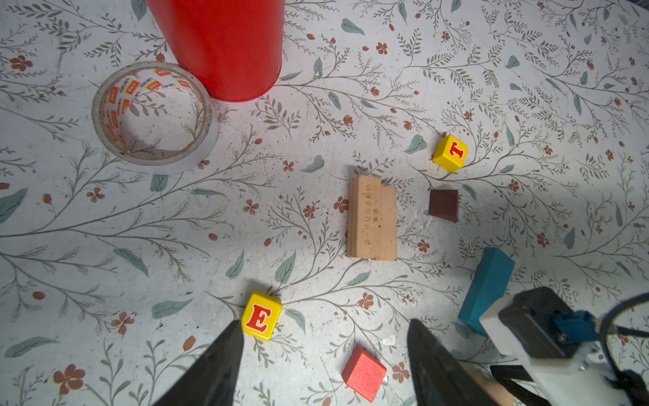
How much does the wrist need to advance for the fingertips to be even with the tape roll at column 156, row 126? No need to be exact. ~17 cm.
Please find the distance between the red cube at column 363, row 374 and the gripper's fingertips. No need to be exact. ~15 cm.
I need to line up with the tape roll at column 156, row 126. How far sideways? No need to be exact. Left 16 cm.
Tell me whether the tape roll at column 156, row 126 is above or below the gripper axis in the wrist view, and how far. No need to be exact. Up 5 cm.
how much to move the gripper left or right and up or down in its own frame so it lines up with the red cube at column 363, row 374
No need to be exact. Right 4 cm, down 14 cm.
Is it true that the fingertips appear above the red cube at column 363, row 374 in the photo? Yes.
